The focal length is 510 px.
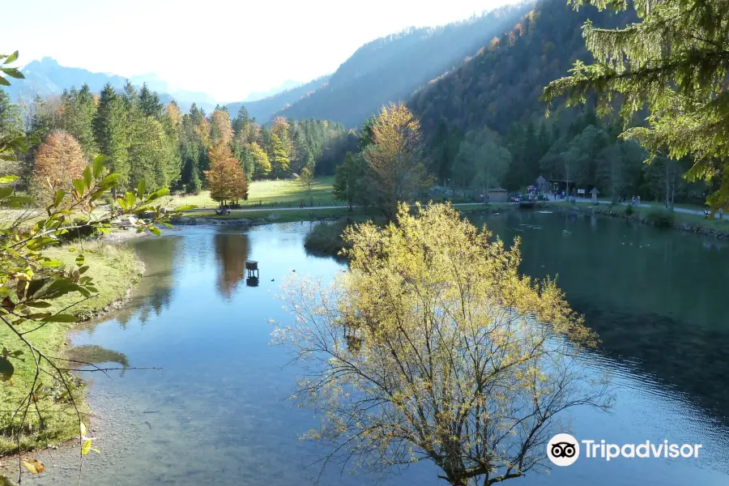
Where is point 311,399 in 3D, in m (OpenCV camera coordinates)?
(-1.80, 5.31, 17.33)

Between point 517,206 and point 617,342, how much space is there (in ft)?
193

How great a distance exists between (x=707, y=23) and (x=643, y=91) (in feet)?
4.01

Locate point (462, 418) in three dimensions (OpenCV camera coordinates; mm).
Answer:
(2269, 4043, 11797)

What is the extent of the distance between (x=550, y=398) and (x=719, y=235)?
4150 centimetres

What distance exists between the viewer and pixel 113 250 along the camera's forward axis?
134ft

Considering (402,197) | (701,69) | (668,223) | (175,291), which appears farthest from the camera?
(668,223)

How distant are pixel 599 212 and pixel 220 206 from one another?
50918mm

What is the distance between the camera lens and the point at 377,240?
15555mm

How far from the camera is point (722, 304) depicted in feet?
91.9

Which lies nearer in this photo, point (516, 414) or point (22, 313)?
point (22, 313)

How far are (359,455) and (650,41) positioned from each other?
40.4 ft

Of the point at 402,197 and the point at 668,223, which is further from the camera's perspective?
the point at 668,223

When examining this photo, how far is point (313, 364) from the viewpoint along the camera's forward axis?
20672 millimetres

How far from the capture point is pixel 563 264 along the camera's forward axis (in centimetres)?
3788

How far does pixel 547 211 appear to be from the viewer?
247 feet

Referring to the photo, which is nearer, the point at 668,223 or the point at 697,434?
the point at 697,434

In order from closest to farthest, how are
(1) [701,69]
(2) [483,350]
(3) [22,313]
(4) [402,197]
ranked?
1. (3) [22,313]
2. (1) [701,69]
3. (2) [483,350]
4. (4) [402,197]

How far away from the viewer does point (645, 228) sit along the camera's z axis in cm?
5525

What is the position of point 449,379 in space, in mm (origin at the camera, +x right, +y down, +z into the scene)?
(2119, 3384, 12688)

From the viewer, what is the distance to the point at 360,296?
15.0 metres

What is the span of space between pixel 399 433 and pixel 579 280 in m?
25.2

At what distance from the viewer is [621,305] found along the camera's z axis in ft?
92.8
